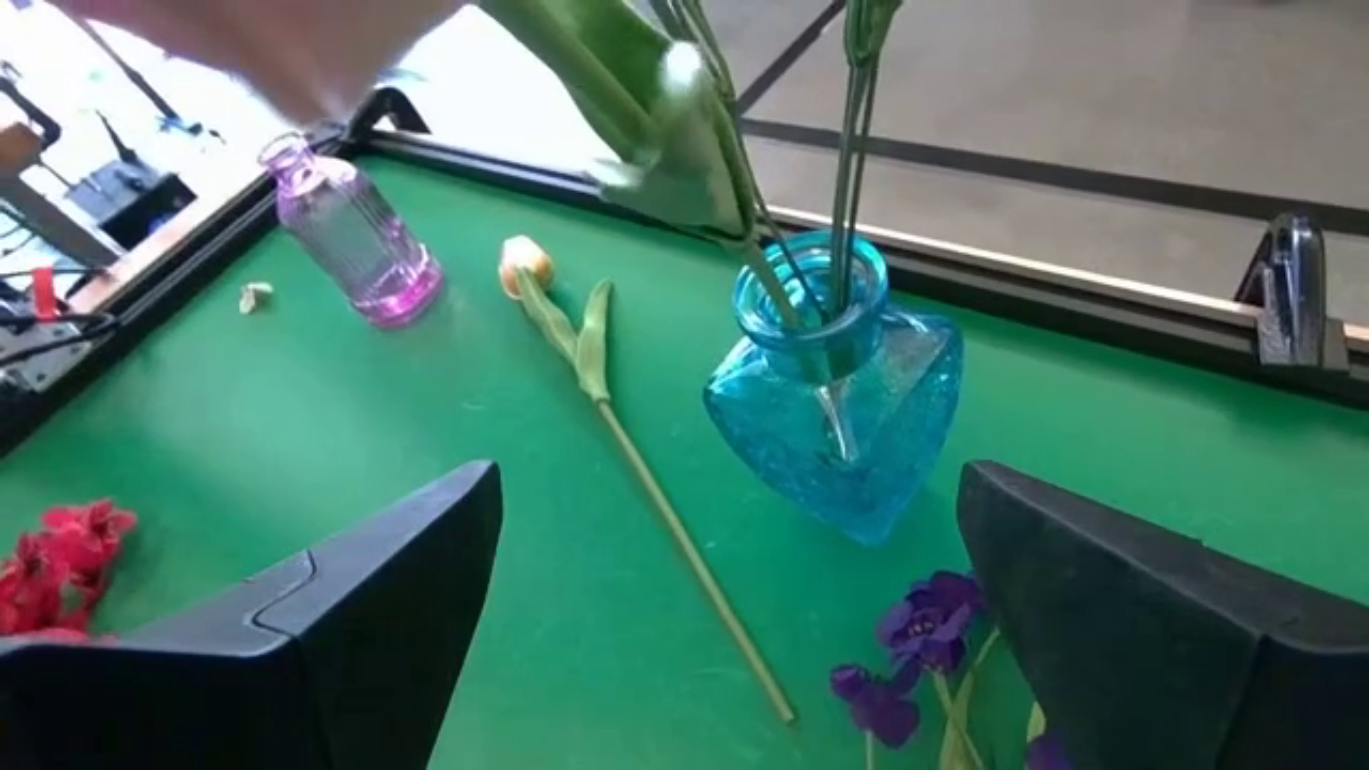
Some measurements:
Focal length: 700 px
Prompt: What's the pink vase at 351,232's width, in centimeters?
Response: 6 centimeters.

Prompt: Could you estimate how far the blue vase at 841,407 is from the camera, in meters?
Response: 0.21 meters.

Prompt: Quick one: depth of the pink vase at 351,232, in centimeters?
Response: 43 centimeters.

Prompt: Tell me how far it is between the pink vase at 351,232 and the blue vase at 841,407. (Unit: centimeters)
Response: 35 centimeters.

